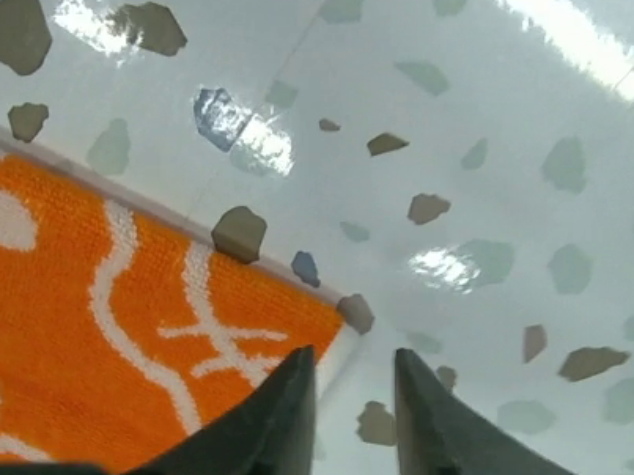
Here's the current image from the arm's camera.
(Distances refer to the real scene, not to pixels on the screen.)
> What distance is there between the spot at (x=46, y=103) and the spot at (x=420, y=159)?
Estimated: 9.5 cm.
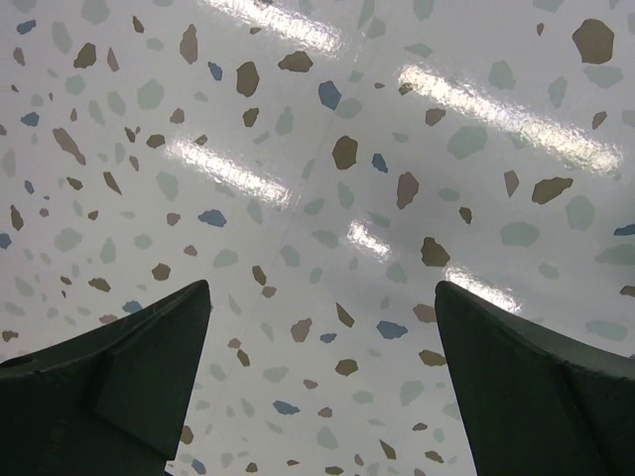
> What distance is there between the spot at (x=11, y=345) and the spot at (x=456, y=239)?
Estimated: 37.7 cm.
